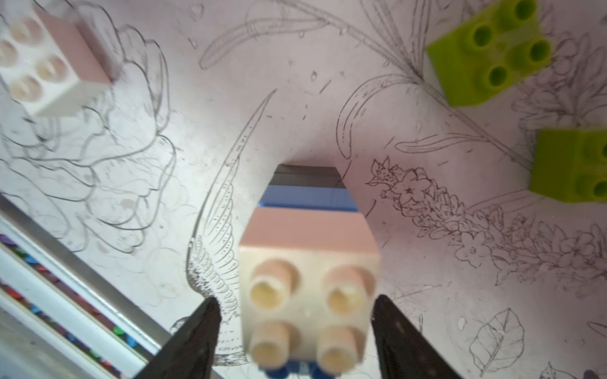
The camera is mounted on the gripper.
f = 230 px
- Which is nearest the camera out of the surface at (436, 335) and the surface at (295, 78)? Reply in plain English.
- The surface at (295, 78) is the nearer one.
- Which is nearest the camera out of the surface at (238, 345) and the surface at (255, 84)? Reply in plain English.
- The surface at (255, 84) is the nearer one.
- Which is nearest the camera out of the surface at (410, 274) and the surface at (288, 131)? Reply in plain English.
- The surface at (288, 131) is the nearer one.
